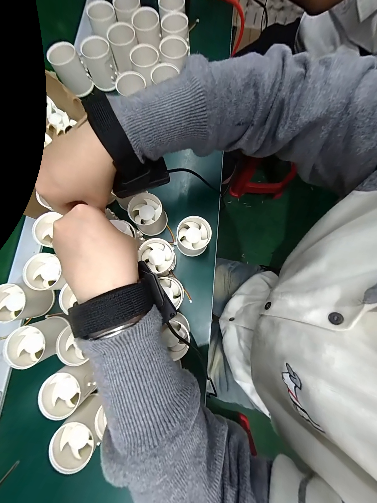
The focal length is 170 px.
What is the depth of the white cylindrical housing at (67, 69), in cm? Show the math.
Edge pixels: (54, 43), (87, 95)
Actual size ≈ 11.6 cm
Size in pixels = √((87 - 54)² + (95 - 43)²) = 62 px
Depth = focal length × actual size / size in pixels = 170 × 11.6 / 62 = 31.8 cm
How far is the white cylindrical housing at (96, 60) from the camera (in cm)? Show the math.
Edge pixels: (91, 35), (109, 91)
Actual size ≈ 11.2 cm
Size in pixels = √((109 - 91)² + (91 - 35)²) = 59 px
Depth = focal length × actual size / size in pixels = 170 × 11.2 / 59 = 32.3 cm
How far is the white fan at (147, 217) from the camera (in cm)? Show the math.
Edge pixels: (138, 194), (156, 235)
Actual size ≈ 7.4 cm
Size in pixels = √((156 - 138)² + (235 - 194)²) = 45 px
Depth = focal length × actual size / size in pixels = 170 × 7.4 / 45 = 28.0 cm
